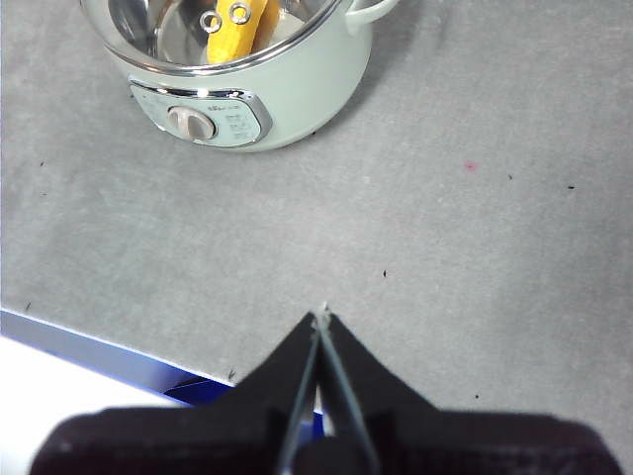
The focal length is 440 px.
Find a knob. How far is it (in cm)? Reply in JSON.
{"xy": [192, 124], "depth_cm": 37.4}
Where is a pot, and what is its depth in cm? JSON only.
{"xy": [260, 99], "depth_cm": 36.3}
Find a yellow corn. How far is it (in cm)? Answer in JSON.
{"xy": [229, 44], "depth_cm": 40.2}
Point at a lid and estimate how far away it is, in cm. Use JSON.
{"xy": [172, 37], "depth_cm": 46.8}
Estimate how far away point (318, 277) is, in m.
0.412
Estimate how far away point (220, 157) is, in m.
0.466
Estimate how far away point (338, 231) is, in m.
0.424
